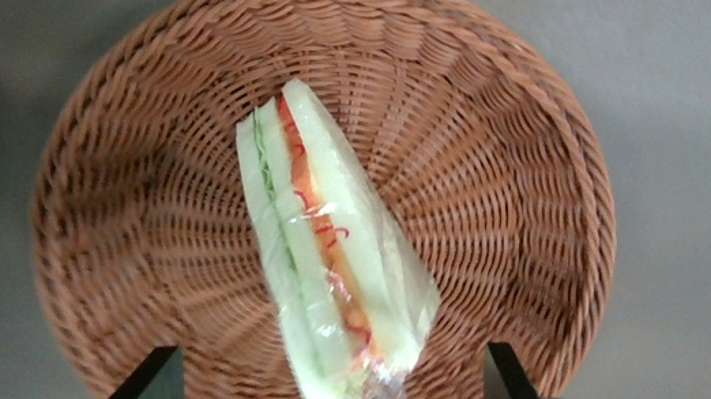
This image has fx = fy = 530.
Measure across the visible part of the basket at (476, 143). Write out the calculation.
Actual size ≈ 28.4 cm
Opposite edges: (32, 213), (612, 213)
Size in pixels = 612 − 32 = 580 px
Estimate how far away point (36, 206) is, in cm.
25.0
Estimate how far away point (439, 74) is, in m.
0.29
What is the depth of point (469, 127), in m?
0.30
